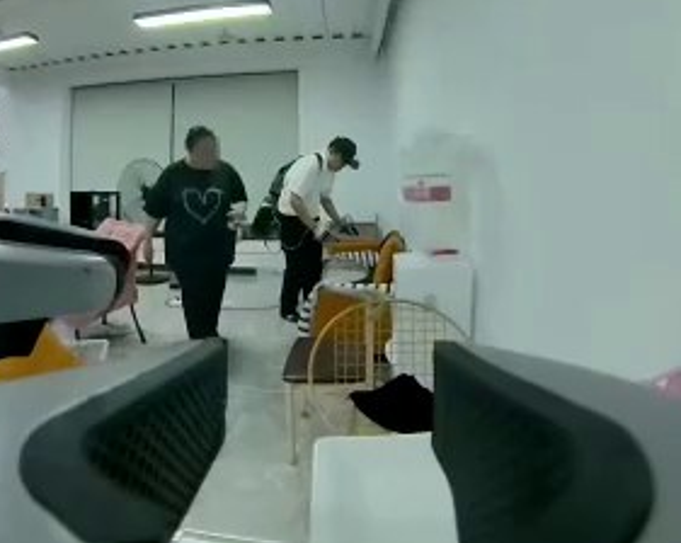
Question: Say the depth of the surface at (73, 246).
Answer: Approx. 0.19m

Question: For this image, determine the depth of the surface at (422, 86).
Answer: Approx. 2.07m

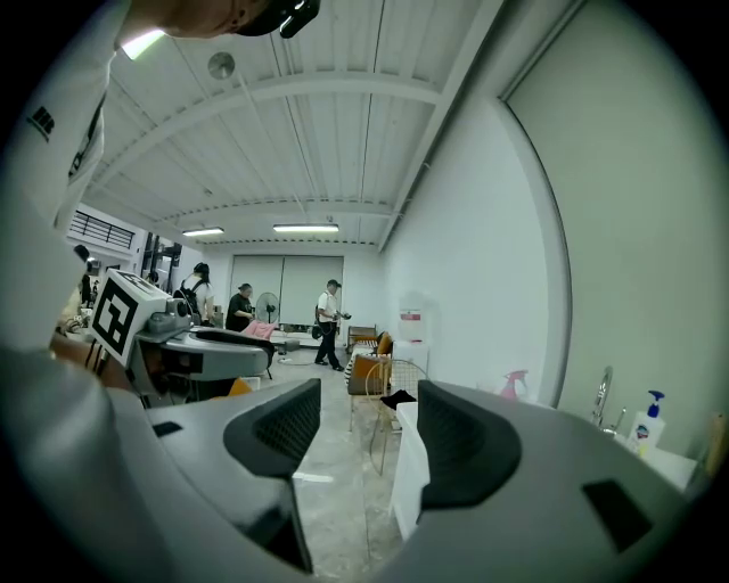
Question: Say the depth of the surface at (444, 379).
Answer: Approx. 1.20m

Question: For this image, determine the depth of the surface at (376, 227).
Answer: Approx. 3.62m

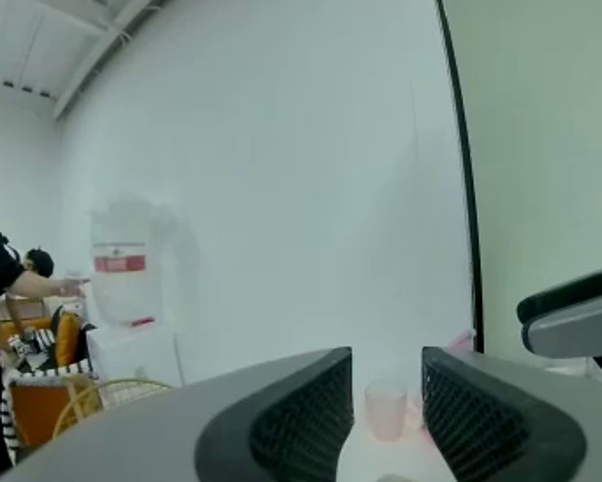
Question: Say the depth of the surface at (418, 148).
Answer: Approx. 0.56m

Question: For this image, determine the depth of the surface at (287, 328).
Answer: Approx. 0.78m

